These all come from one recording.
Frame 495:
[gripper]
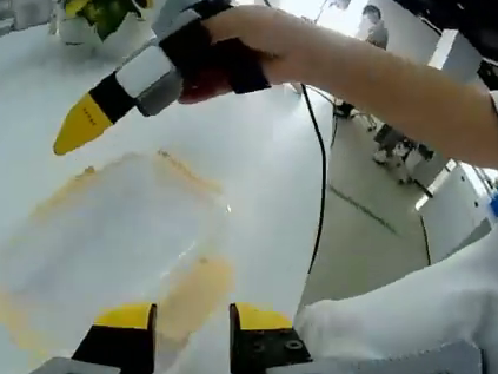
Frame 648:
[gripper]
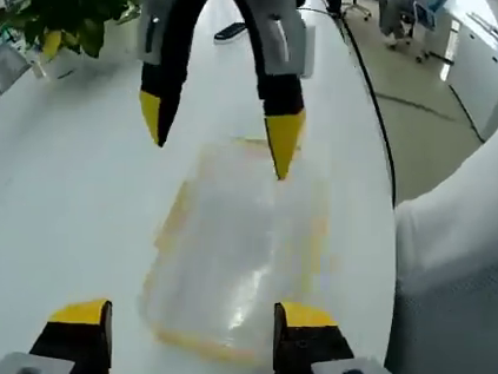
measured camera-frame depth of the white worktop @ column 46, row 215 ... 265 mm.
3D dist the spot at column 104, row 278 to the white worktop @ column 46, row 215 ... 150 mm.
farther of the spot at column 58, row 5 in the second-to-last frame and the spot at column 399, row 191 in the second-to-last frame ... The spot at column 399, row 191 in the second-to-last frame.
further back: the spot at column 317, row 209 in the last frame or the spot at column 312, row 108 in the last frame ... The spot at column 312, row 108 in the last frame.
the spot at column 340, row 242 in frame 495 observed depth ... 1489 mm.
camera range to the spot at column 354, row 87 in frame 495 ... 181 mm.
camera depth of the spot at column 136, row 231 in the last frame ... 254 mm.
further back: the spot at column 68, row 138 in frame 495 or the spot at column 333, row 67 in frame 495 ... The spot at column 333, row 67 in frame 495.
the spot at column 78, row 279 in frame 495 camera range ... 169 mm.
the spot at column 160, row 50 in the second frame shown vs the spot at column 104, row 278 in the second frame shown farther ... The spot at column 104, row 278 in the second frame shown.
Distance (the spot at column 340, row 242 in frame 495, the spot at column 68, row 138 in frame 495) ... 1581 mm.
